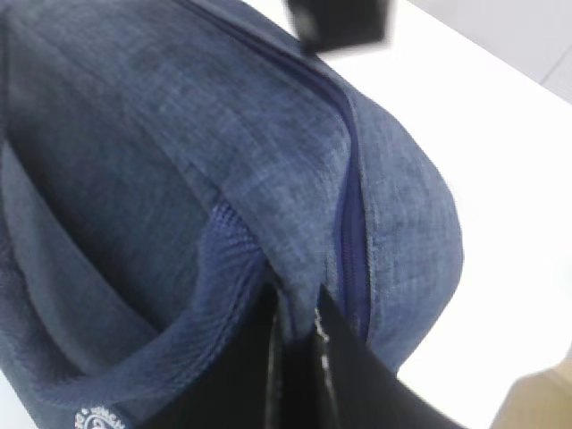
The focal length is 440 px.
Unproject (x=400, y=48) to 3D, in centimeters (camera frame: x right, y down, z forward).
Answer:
(14.6, -19.2, 56.2)

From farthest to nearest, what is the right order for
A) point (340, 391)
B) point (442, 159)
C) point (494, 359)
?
point (442, 159) → point (494, 359) → point (340, 391)

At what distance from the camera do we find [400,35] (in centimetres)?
58.3

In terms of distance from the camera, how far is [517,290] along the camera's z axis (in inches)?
14.55

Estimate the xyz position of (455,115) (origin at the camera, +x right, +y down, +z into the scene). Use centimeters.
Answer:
(19.0, -9.5, 49.6)

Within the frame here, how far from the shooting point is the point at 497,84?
1.847 ft

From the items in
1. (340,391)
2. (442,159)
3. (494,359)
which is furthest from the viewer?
(442,159)

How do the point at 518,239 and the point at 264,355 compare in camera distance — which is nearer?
the point at 264,355

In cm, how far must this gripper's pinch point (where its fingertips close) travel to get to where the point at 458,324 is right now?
25.7

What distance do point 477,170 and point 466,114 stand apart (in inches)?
3.41

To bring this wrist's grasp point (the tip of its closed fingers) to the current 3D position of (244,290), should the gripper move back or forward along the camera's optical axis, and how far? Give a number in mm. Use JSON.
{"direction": "back", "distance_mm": 31}

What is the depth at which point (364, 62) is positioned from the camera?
525 millimetres

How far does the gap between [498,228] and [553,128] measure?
0.210 metres

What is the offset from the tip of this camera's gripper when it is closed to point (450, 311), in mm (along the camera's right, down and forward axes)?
(123, 54, 219)

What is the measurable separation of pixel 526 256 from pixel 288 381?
14.86 inches

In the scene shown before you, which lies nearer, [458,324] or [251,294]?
[251,294]

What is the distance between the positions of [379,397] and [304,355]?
0.069ft

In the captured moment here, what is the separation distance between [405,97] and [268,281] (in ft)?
1.458

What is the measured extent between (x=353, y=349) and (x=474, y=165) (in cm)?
41.3

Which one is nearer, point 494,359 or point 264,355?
point 264,355

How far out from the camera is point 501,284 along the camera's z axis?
0.368 m

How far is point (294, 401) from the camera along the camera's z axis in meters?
0.084

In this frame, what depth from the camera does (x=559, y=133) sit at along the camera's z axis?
52.9 centimetres

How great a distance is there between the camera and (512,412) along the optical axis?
30.7 centimetres

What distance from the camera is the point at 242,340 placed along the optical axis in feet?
0.282

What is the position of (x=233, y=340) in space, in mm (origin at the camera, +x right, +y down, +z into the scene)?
(-10, 27, 86)

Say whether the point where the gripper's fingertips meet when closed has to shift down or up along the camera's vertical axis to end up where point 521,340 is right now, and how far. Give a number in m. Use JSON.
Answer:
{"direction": "down", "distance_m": 0.077}
